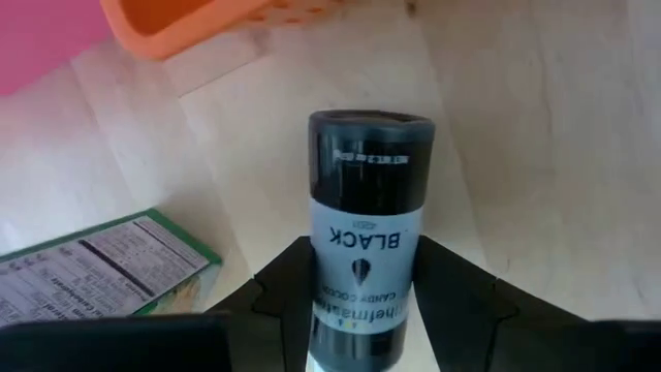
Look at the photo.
Question: Find the real distance, not the image one, between the surface at <608, 222> and the surface at <499, 202>. Give it in millimetres. Reply in plain English.
Answer: The straight-line distance between the surface at <608, 222> and the surface at <499, 202> is 27 mm.

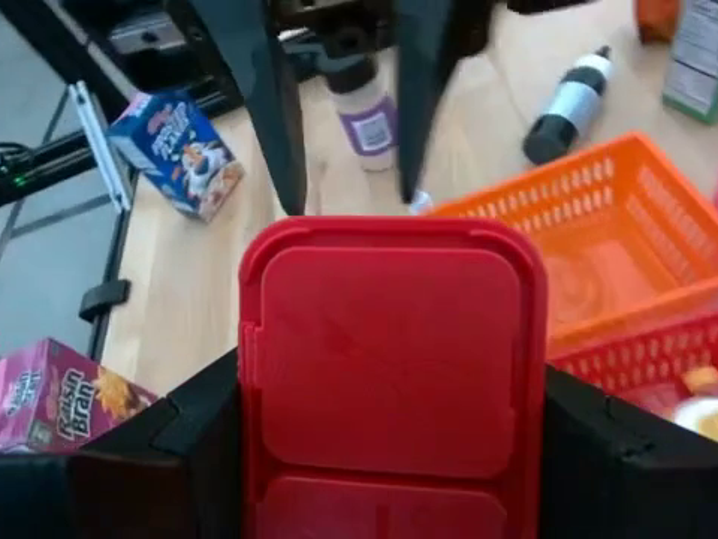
Question: Find the real distance, not the image one, between the surface at <449, 324> and the surface at <114, 274>. Give it in millimetres. Reply in plain English.
Answer: The straight-line distance between the surface at <449, 324> and the surface at <114, 274> is 502 mm.

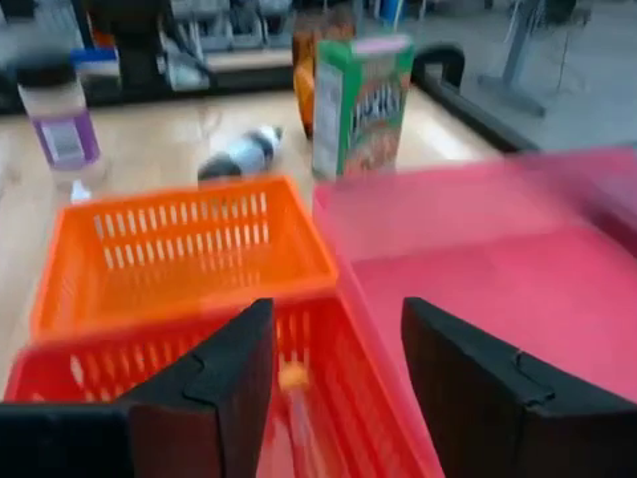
Question: Find the real distance, not the image one, between the surface at <560, 278> and the surface at <300, 351>. Give it in millimetres. Reply in plain English.
Answer: The straight-line distance between the surface at <560, 278> and the surface at <300, 351> is 205 mm.

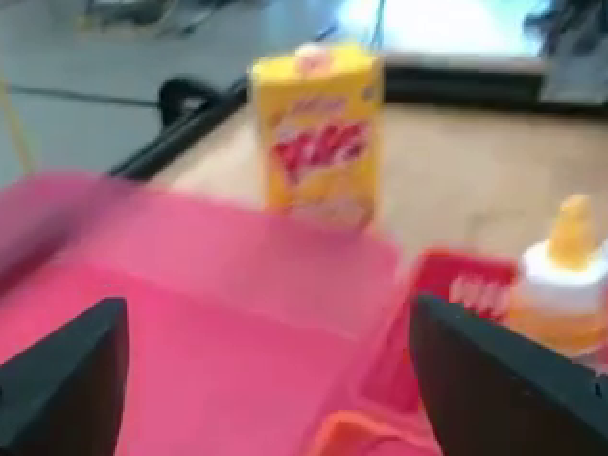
Question: Find the real distance, not the image one, between the surface at <587, 106> and the surface at <104, 364>. Give it in millimetres. Reply in plain English.
Answer: The straight-line distance between the surface at <587, 106> and the surface at <104, 364> is 553 mm.

